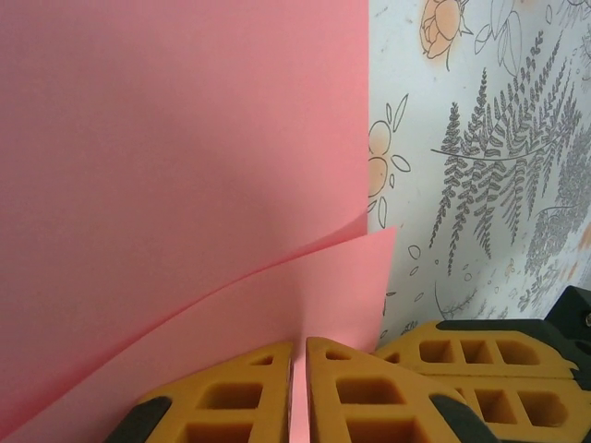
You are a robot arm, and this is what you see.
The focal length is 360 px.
(1) Range to the spot at pixel (312, 293)? In millimeters, please. Digits only.
Solution: 86
(2) Say the depth of the spot at pixel (499, 217). In millimeters, please. Digits only.
Solution: 169
(3) From where this photo was taken, how far away is the spot at pixel (550, 255)? In millimeters, please. Digits only.
Solution: 270
